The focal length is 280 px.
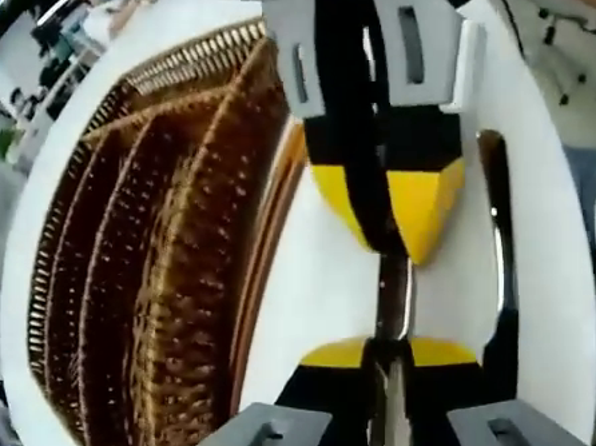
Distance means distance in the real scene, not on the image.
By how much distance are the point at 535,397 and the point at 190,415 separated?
16.8cm

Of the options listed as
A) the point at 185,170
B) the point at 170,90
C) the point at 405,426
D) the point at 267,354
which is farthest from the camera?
the point at 170,90

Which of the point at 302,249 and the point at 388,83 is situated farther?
the point at 302,249

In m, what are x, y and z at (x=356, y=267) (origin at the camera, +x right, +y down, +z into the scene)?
(0.028, 0.022, 0.137)

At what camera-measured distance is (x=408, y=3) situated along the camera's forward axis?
0.060 meters

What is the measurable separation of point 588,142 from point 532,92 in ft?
3.923

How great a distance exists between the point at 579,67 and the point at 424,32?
183.5 centimetres

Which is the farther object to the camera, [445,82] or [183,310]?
[183,310]

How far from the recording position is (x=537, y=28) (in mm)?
963

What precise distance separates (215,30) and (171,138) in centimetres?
11.1

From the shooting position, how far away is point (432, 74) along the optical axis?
0.067 metres

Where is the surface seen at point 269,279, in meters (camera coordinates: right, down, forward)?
(-0.016, 0.030, 0.151)

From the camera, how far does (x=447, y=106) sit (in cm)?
7.1

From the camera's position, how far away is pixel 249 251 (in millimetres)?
159

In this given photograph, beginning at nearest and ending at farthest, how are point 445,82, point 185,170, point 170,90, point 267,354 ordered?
point 445,82
point 267,354
point 185,170
point 170,90

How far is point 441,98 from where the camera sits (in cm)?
6.8

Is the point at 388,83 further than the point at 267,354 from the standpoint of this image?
No

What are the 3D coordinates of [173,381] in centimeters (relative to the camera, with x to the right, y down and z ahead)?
(-6.3, 7.0, 10.7)

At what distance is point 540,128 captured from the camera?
12.5cm

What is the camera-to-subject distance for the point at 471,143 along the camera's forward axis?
140 mm

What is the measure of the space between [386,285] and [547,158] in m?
0.127

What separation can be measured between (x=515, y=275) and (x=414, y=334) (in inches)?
2.27

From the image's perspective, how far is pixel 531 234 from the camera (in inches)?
4.25
